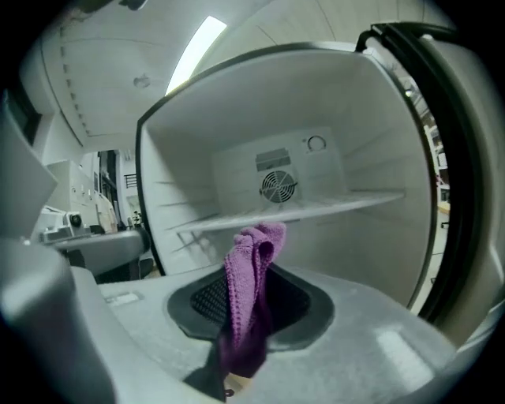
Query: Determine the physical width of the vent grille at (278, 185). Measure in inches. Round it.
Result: 3 inches
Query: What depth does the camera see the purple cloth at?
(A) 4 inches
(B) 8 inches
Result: A
